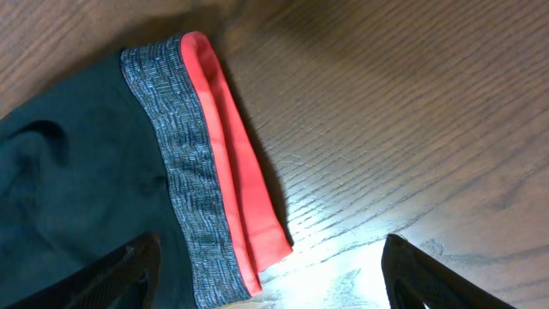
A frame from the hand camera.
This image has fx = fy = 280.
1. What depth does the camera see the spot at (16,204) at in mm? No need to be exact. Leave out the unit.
231
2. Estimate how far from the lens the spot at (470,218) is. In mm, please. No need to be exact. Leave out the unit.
185
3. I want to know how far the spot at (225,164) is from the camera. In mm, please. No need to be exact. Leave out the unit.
171
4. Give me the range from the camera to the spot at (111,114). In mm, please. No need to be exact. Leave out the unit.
185
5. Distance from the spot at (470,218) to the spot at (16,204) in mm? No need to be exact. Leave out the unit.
350
